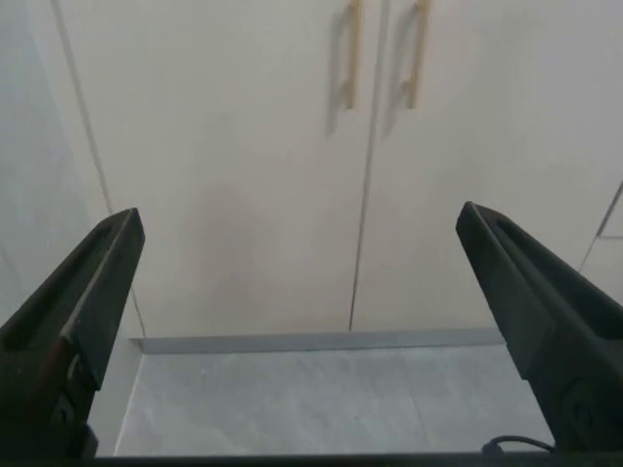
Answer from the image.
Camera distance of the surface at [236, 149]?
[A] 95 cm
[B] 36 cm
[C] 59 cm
[C] 59 cm
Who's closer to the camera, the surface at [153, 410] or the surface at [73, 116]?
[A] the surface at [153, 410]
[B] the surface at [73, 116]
[B] the surface at [73, 116]
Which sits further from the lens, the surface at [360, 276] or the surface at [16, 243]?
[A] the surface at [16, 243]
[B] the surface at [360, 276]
[B] the surface at [360, 276]
